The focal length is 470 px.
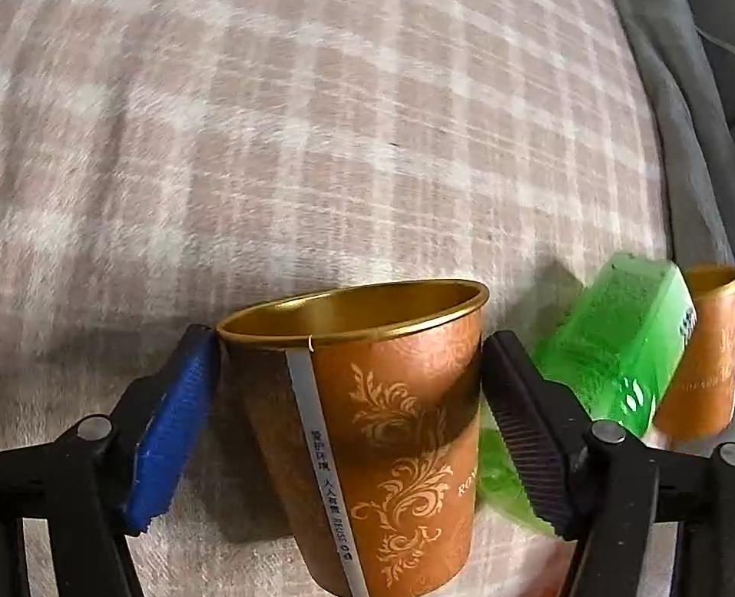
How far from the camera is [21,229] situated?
0.121 metres

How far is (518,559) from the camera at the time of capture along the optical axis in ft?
0.642

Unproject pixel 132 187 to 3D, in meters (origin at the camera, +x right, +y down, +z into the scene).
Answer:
(-0.077, -0.034, 0.139)

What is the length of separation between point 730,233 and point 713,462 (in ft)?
0.870

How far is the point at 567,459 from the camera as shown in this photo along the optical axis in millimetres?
74

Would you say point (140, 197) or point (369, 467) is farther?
point (140, 197)

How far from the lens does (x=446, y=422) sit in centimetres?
10.3

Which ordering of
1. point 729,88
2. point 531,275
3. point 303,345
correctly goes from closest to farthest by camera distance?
point 303,345 < point 531,275 < point 729,88

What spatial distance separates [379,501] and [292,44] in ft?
0.547

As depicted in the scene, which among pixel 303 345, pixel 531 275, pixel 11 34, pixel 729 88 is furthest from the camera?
pixel 729 88

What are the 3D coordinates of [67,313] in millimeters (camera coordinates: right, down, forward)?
(-93, 8, 127)

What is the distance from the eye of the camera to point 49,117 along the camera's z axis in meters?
0.126

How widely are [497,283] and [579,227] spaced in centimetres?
7.0

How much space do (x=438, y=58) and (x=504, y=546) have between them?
23.3cm

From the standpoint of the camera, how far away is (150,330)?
0.455 feet

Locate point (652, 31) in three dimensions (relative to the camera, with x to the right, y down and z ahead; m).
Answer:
(0.231, -0.198, 0.279)

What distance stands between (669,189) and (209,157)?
0.974 ft

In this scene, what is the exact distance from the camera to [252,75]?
161 millimetres

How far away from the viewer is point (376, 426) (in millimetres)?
96

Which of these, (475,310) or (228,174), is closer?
(475,310)

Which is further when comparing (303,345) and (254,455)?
(254,455)

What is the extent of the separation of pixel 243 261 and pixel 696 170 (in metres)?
0.298

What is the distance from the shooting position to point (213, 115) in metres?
0.153
